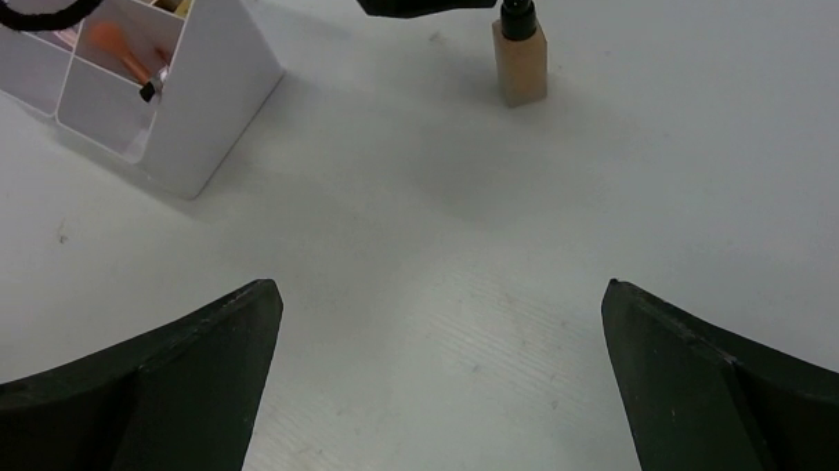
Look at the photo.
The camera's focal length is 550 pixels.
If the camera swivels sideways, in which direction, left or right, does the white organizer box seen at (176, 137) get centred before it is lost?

Left.

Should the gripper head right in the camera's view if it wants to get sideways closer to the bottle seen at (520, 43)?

Yes.

